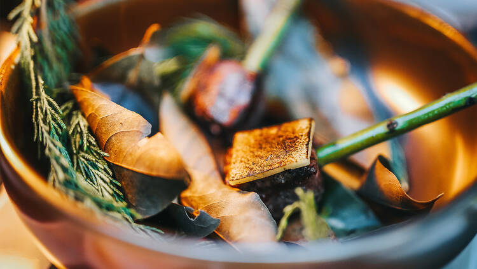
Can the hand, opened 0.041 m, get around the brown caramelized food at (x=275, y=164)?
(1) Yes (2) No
1
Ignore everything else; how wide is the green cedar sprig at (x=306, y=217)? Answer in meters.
0.013 m
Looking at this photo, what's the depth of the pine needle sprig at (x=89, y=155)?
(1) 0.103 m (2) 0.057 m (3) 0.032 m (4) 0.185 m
4
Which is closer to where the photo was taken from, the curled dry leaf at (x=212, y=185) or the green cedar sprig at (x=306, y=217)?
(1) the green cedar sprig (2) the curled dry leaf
1
